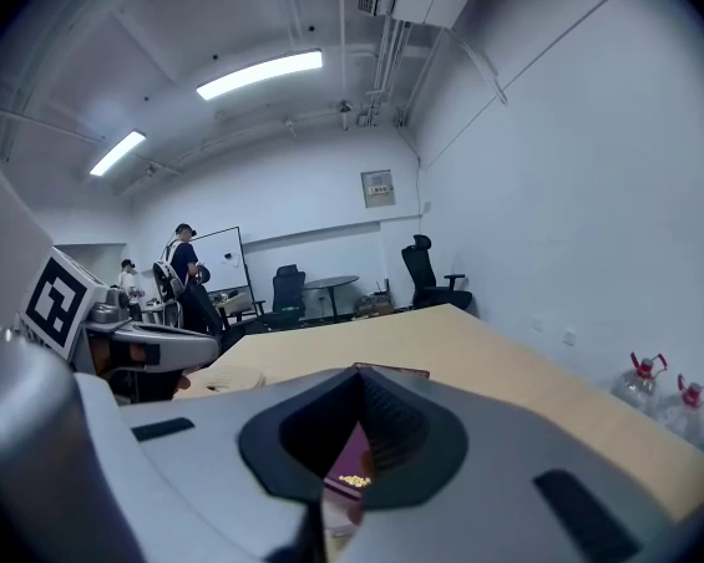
The distance from point (308, 237) to the whiteboard at pixel (224, 255) is 1.31 m.
The whiteboard at pixel (224, 255) sits 2.54 m from the camera.
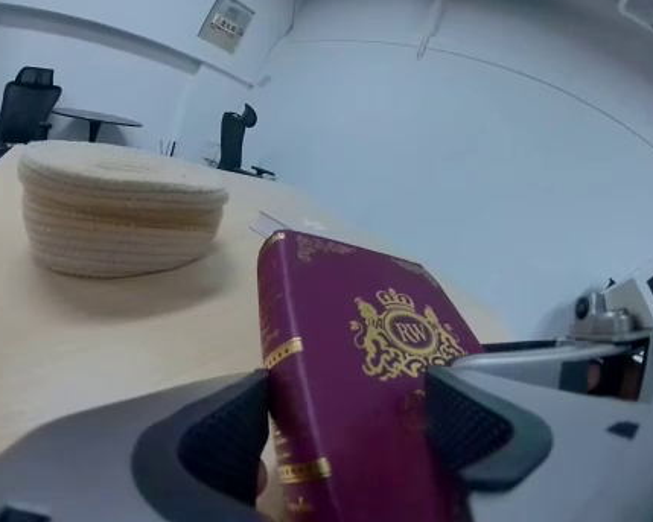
The distance from point (250, 76) to point (280, 93) is 0.50 m.
Point (192, 85) sits 1.86 m from the camera.
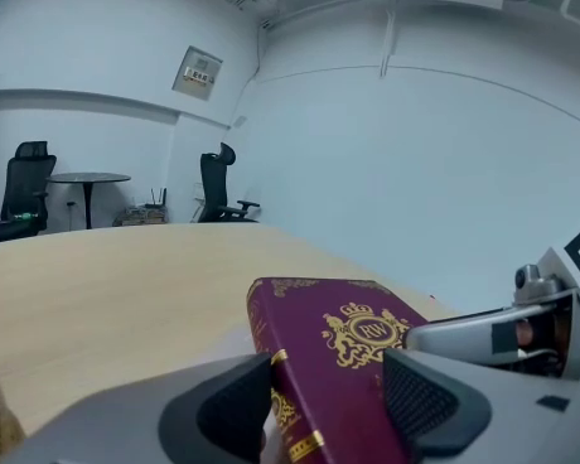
The distance from point (477, 107) to point (462, 308) is 1.38 m.
Point (336, 322) sits 0.11 m from the camera.
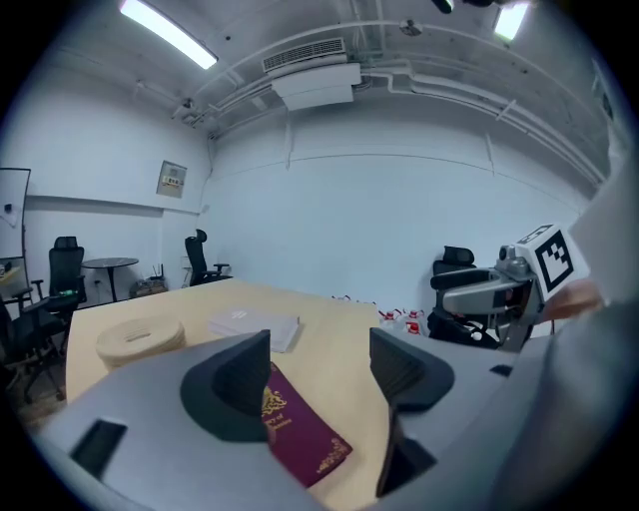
The distance from point (209, 265) to point (285, 285) is 1.57 m.
Point (294, 380) sits 0.27 m from the camera.
